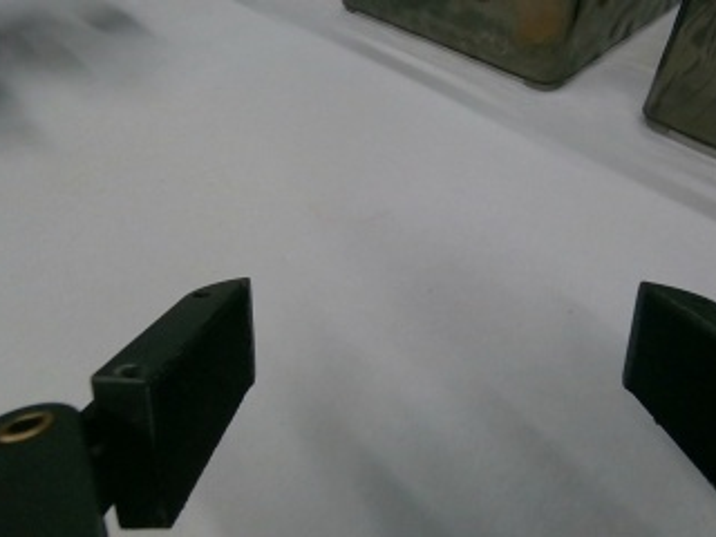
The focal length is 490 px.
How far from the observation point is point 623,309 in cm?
13.9

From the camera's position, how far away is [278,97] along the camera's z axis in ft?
0.78

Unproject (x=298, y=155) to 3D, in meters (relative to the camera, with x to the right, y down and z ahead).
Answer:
(-0.025, -0.048, 0.207)

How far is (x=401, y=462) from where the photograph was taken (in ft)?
0.40

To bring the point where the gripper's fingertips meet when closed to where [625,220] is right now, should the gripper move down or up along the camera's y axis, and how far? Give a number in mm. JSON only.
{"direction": "up", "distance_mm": 23}

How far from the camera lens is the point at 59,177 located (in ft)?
0.73

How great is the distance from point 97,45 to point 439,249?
26.1cm

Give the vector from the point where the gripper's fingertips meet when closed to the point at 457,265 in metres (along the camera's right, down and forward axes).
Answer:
(0.016, -0.008, 0.047)

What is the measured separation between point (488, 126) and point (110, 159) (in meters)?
0.17

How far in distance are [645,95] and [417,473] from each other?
0.18 meters

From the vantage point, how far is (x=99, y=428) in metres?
0.06

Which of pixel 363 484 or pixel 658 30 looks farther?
pixel 658 30

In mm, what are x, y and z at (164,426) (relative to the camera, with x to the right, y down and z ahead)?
(-25, 21, 66)

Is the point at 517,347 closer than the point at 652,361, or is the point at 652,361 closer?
the point at 652,361

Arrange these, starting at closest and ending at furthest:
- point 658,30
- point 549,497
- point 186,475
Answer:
1. point 186,475
2. point 549,497
3. point 658,30

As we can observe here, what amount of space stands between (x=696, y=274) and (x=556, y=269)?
0.04 m

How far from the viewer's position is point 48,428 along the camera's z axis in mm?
60

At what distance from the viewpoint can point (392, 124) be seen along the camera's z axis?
0.21 m

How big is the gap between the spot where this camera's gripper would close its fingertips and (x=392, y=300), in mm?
43

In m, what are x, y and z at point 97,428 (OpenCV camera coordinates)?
(-0.033, 0.020, 0.064)

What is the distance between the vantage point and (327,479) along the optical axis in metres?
0.12

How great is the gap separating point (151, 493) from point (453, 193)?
0.14m

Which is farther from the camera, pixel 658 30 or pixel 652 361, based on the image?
pixel 658 30

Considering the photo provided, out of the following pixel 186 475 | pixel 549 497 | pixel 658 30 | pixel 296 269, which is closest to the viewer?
pixel 186 475

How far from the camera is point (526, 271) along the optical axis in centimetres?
15.2

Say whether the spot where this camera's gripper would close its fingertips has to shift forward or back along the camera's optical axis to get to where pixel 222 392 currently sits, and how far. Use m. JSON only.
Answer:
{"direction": "back", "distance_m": 0.029}

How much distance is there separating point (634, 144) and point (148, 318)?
18.8 centimetres
